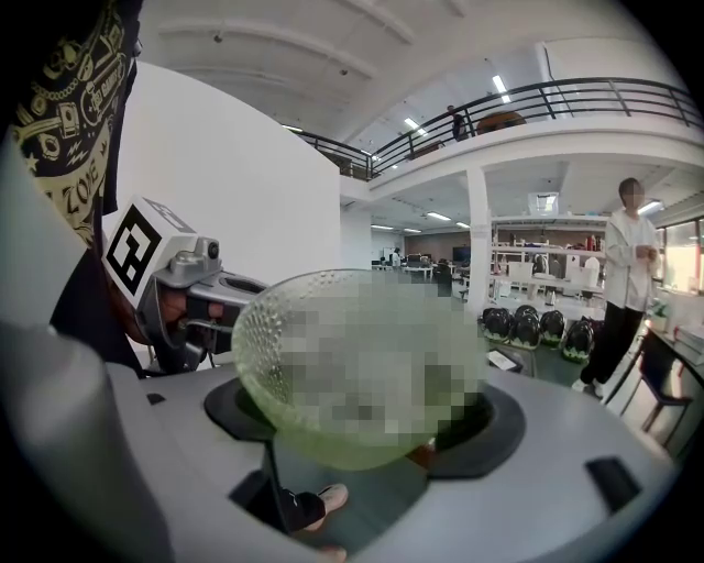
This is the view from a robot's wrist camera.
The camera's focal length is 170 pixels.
Question: Is the spot at pixel (444, 242) out past 8.9 metres from the camera? Format: JSON
Answer: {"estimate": false}

Question: whether the spot at pixel (271, 216) is farther from the viewer than the spot at pixel (494, 189)
Format: JSON
Answer: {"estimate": false}

Question: If you measured from the camera, would the spot at pixel (404, 202) or the spot at pixel (408, 231) be closer? Format: JSON
Answer: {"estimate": "spot at pixel (404, 202)"}

Question: Is it more than 4 metres from the camera to the spot at pixel (437, 208)? Format: JSON
Answer: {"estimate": true}

